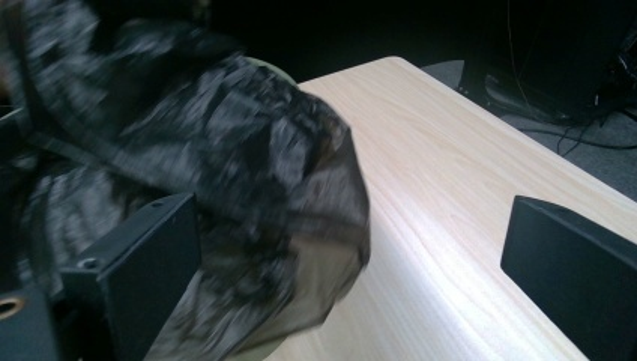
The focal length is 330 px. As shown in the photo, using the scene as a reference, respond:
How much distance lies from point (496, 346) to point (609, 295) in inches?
9.95

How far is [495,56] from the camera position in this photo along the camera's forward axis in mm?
1479

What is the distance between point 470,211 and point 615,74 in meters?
1.516

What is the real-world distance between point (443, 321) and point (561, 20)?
146.3 cm

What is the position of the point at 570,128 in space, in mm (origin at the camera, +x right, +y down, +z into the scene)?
(1143, -234, 1468)

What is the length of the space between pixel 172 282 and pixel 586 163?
1.684 meters

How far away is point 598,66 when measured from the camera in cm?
124.7

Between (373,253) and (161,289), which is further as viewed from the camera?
(373,253)

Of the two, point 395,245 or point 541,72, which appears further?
point 541,72

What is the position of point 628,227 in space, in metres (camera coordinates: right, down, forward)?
(0.323, 0.049, 0.338)

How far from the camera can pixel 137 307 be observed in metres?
0.063

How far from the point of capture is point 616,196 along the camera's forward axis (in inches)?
14.45

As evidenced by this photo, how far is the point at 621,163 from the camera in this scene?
1302mm

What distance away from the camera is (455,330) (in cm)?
28.3

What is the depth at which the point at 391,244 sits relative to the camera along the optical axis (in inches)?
13.82

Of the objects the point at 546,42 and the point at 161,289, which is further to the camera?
the point at 546,42

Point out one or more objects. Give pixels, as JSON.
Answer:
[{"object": "bag", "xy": [226, 173]}]

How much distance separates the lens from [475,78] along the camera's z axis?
152.6cm
